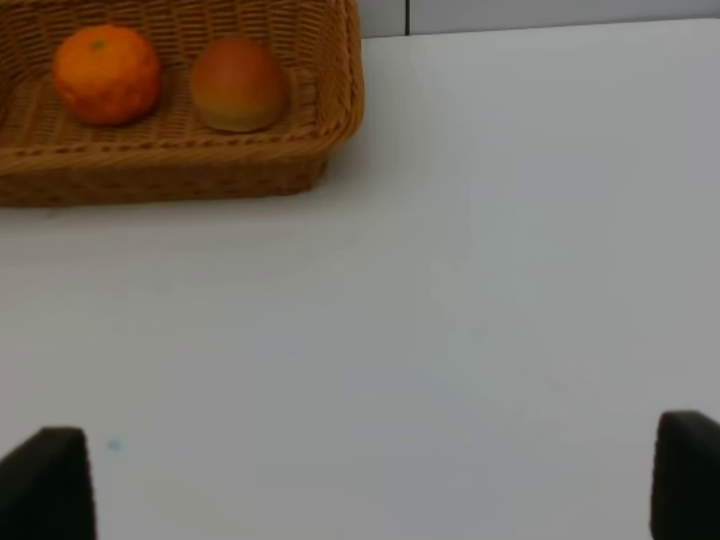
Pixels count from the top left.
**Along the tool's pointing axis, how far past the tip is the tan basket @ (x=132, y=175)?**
approximately 39.8 centimetres

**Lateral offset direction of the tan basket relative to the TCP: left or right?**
left

